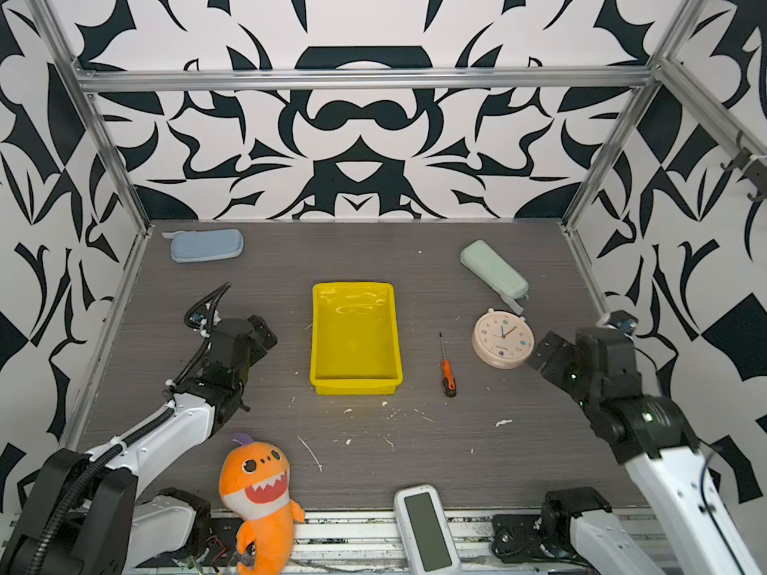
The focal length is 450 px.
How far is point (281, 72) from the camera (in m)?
0.969
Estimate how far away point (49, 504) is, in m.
0.428
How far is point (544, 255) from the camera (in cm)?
118.2
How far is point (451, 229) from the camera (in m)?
1.259
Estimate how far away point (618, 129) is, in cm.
103.9
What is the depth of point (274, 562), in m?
0.702
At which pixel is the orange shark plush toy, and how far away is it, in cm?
(254, 480), 74.1 cm
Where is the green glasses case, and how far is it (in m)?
(483, 259), 1.127 m
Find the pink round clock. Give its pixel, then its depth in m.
(501, 339), 0.980 m
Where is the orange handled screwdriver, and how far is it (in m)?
(449, 385), 0.914 m
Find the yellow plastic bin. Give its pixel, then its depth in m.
(355, 349), 0.993 m
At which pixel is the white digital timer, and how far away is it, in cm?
(433, 556), 70.0 cm
